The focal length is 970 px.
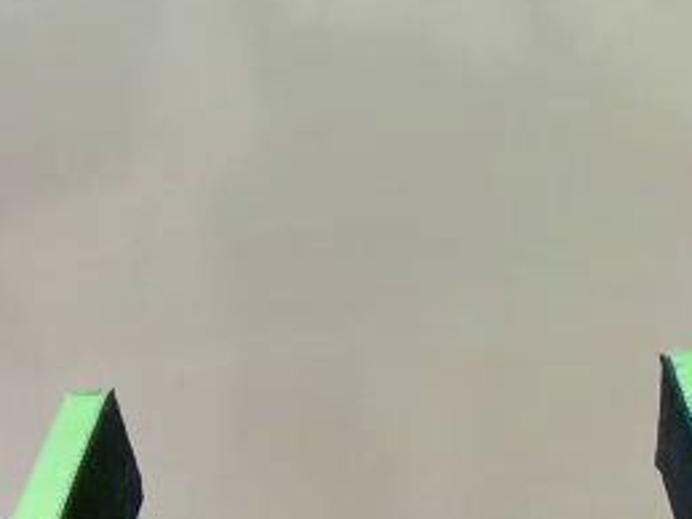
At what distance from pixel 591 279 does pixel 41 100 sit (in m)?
0.330

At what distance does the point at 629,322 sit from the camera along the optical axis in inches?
18.07

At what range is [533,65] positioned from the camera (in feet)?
1.678

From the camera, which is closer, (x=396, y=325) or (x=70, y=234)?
(x=396, y=325)

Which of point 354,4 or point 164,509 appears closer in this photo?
point 164,509

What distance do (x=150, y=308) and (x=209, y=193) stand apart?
69mm

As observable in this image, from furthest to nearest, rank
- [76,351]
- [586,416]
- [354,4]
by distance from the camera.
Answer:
[354,4]
[76,351]
[586,416]

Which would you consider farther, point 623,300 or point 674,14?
point 674,14

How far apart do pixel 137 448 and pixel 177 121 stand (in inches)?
7.11

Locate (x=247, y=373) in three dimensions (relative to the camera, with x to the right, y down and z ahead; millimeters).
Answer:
(-49, 57, 481)

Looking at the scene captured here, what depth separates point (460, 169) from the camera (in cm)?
49.8

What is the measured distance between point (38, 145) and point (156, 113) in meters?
0.074

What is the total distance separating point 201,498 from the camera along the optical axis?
0.463 meters

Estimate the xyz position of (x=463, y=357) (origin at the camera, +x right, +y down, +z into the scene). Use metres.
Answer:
(0.056, 0.048, 0.467)

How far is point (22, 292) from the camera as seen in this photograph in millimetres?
513

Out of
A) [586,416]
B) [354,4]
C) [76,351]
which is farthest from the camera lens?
[354,4]

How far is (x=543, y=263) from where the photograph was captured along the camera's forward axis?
18.70 inches

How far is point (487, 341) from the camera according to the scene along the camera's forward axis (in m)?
0.467

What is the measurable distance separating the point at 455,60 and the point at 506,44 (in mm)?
30

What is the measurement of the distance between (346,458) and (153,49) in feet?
0.855

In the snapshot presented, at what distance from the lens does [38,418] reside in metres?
0.489

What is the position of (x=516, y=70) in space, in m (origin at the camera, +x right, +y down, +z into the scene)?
(0.092, -0.101, 0.511)

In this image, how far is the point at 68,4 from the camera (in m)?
0.573
